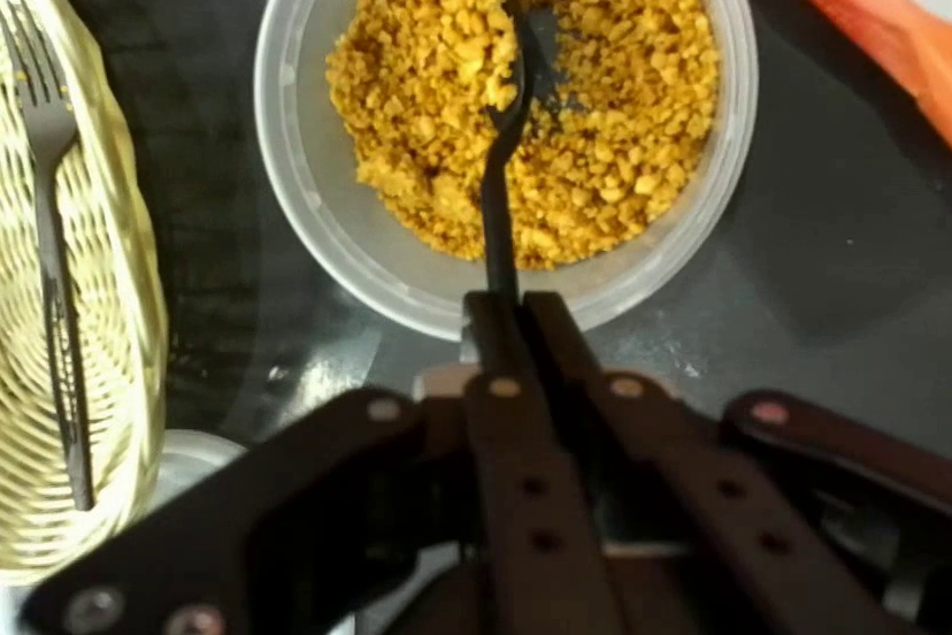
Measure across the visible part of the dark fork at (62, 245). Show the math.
Actual span ≈ 14.3 cm
Opposite edges: (28, 10), (89, 433)
Apparent span = √((89 - 28)² + (433 - 10)²) = 427 px
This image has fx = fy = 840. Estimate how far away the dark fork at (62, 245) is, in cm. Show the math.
Distance from the camera = focal length · actual span / apparent span = 840 · 14.3 / 427 = 28.1 cm
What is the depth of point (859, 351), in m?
0.21
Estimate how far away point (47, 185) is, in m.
0.28
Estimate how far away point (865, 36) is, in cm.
17.7
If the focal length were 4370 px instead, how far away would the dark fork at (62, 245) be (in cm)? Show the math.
Distance from the camera = focal length · actual span / apparent span = 4370 · 14.3 / 427 = 146.3 cm
